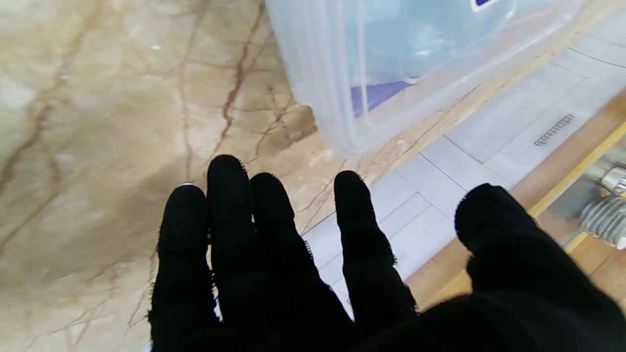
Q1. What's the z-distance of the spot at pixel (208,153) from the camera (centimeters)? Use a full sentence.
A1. Relative to the camera, the spot at pixel (208,153) sits at a depth of 19.3 cm.

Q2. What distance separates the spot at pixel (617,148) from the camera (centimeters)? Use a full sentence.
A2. The range from the camera to the spot at pixel (617,148) is 34.9 cm.

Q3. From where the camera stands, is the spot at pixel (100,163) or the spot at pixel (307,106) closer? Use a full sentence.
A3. Checking the spot at pixel (100,163) against the spot at pixel (307,106), the one with less depth is the spot at pixel (100,163).

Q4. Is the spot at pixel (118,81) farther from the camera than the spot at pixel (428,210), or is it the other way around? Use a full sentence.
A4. Of the two, the spot at pixel (118,81) and the spot at pixel (428,210), the farther is the spot at pixel (428,210).

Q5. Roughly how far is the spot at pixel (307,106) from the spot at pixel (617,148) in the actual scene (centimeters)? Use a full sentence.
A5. A straight line from the spot at pixel (307,106) to the spot at pixel (617,148) would be 43.4 cm long.

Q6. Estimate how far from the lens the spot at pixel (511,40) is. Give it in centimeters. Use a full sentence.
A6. The distance from the camera to the spot at pixel (511,40) is 31.6 cm.

